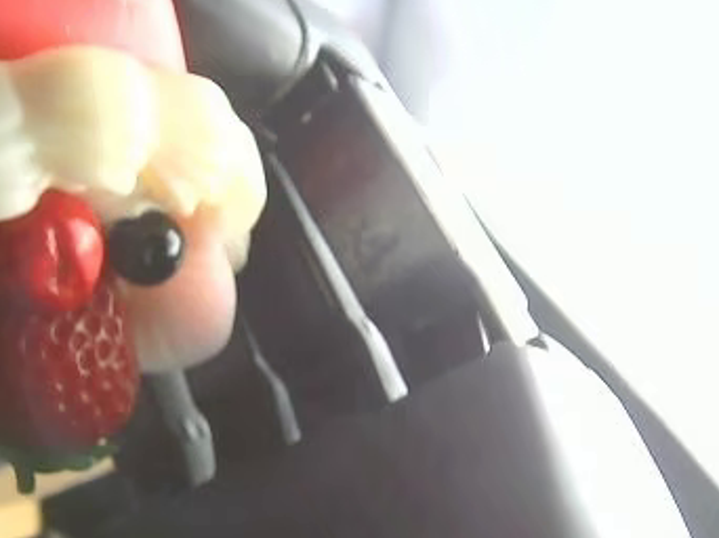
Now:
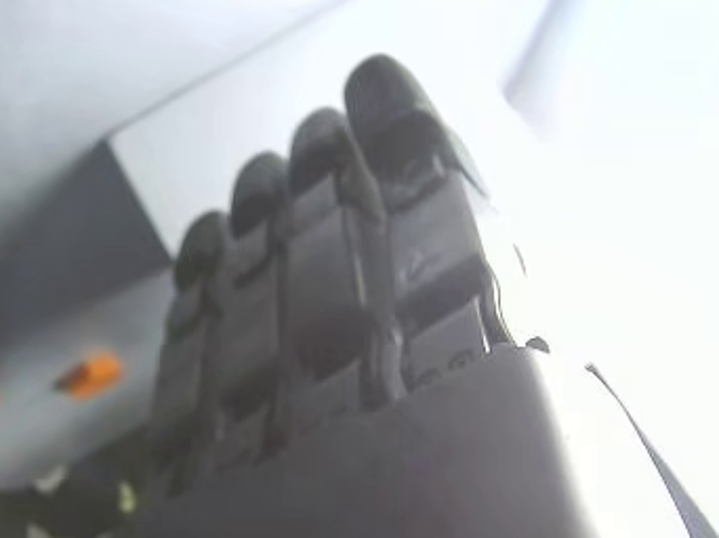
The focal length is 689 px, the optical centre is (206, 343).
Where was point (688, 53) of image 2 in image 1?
out of view
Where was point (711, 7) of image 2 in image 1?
out of view
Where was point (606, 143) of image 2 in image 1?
[479, 44]
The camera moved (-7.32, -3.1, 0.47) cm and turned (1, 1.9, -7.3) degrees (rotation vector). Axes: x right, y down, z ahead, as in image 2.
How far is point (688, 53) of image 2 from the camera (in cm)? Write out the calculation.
Match in image 1: out of view, so can't triangulate
Depth ≈ 34.4 cm
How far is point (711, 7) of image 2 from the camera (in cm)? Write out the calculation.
Match in image 1: out of view, so can't triangulate
Depth ≈ 31.8 cm
